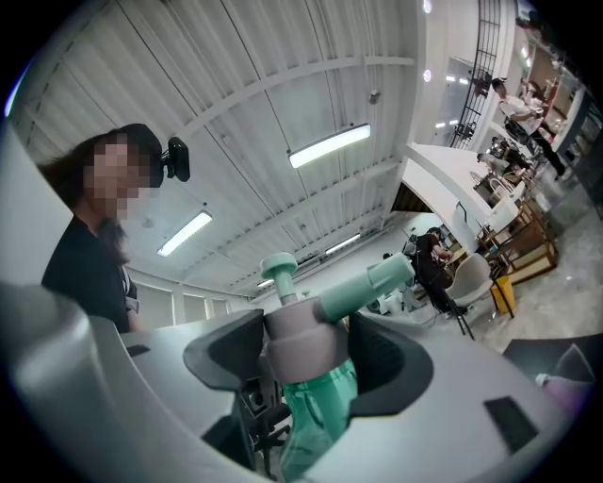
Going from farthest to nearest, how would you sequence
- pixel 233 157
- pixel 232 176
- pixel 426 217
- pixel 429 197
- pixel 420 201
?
pixel 426 217, pixel 420 201, pixel 429 197, pixel 232 176, pixel 233 157

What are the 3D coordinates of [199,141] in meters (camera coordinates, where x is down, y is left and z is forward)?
(-1.137, 1.172, 1.190)

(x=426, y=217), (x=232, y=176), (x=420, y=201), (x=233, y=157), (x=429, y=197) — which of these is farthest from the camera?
(x=426, y=217)

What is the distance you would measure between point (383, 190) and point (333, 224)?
173.0 cm

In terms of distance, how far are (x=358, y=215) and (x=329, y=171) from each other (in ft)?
6.90

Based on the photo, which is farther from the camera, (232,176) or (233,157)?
(232,176)

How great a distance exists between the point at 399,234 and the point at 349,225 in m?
2.25

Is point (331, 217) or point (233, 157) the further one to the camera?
point (331, 217)

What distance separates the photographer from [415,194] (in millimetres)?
3430

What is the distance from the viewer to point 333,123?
163.1 centimetres

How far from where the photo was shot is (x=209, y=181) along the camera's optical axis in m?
1.64

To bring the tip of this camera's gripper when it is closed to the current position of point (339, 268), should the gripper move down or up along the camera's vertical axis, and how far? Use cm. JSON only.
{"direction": "down", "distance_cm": 86.6}

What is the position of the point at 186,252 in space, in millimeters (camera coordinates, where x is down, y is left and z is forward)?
(197, 2395, 2422)

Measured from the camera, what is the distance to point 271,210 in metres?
2.59

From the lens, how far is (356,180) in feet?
8.49

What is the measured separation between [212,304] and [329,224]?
13.567 feet

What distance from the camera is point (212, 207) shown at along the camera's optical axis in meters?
1.97

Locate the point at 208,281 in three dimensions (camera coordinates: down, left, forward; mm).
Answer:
(1138, 2766, 3639)

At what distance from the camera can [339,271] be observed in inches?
192.91

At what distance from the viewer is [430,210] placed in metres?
3.80

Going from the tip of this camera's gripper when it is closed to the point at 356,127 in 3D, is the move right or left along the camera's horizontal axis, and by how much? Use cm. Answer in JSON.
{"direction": "right", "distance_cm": 69.9}

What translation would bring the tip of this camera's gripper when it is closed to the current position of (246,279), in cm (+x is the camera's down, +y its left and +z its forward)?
(117.1, 187.1, 432.8)

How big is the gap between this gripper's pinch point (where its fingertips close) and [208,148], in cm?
199.6

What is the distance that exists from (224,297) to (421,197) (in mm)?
6292

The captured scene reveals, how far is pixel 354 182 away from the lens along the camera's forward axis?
2.60m

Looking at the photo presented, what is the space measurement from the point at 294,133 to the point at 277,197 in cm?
107.9

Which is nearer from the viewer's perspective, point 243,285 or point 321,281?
point 243,285
